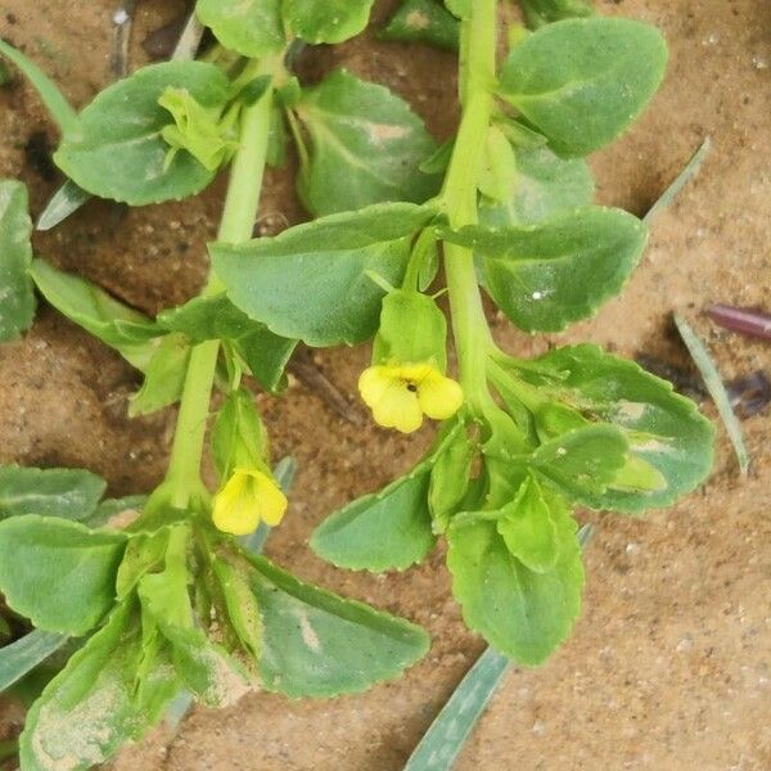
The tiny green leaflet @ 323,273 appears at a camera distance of 16cm.
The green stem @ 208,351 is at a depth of 17cm.
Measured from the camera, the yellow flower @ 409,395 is 16cm away.
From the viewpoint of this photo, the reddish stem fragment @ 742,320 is 19cm away.
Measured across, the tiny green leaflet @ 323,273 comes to 1cm.
